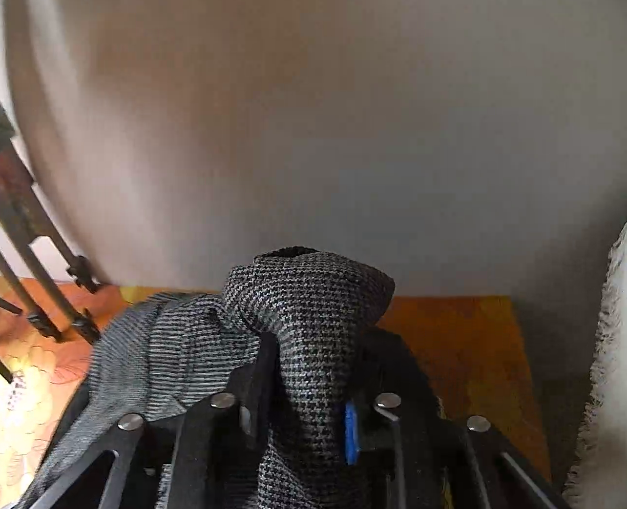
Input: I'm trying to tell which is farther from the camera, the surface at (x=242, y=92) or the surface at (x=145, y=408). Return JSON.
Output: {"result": "surface at (x=242, y=92)"}
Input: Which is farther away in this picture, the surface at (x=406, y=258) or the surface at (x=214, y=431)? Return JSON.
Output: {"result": "surface at (x=406, y=258)"}
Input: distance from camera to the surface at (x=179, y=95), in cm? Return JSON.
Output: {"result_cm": 16.4}
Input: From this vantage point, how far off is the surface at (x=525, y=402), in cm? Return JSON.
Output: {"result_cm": 20.2}
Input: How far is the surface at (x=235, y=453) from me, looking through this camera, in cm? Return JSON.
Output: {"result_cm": 6.3}
